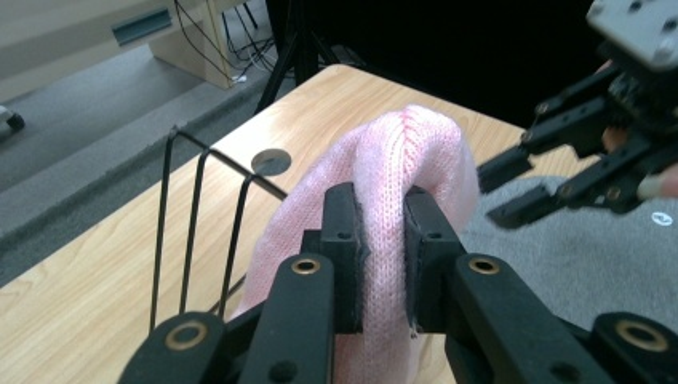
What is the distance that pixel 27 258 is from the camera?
100.6 centimetres

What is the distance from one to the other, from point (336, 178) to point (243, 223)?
258mm

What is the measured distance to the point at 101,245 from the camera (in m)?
0.347

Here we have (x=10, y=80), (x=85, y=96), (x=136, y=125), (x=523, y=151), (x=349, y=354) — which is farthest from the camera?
(x=85, y=96)

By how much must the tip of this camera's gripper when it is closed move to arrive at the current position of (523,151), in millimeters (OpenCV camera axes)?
(114, -35, 119)

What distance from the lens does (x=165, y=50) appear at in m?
1.689

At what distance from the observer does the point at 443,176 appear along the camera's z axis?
0.119m

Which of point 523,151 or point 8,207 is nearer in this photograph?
point 523,151

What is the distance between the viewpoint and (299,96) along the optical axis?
0.522 m

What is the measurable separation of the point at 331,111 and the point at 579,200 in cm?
35.8

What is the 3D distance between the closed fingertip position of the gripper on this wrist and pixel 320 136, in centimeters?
35.8

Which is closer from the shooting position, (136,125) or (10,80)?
(10,80)

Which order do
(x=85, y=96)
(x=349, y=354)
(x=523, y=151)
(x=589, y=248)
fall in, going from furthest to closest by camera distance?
(x=85, y=96) → (x=589, y=248) → (x=523, y=151) → (x=349, y=354)

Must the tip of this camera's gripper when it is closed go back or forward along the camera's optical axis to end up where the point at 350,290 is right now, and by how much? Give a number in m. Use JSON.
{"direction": "back", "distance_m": 0.033}

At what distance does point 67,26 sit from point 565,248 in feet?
4.434

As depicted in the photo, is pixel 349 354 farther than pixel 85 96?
No

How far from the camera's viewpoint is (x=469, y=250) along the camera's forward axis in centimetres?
33.6

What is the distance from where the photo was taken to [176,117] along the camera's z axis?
1449 mm

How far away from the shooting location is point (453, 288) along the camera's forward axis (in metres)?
0.073

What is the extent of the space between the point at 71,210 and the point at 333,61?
3.421 feet

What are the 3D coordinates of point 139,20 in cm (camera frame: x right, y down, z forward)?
(-68.2, -58.8, 117.4)

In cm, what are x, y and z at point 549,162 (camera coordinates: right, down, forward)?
(25.9, -3.7, 42.7)

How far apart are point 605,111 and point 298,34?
1.240 m

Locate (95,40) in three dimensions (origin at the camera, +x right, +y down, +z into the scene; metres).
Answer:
(-0.779, -0.482, 1.096)

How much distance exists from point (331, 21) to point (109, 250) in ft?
4.495

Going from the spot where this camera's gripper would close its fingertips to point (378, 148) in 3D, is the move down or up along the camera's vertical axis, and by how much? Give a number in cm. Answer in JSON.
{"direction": "up", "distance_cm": 2.1}

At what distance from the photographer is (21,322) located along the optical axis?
0.295 m
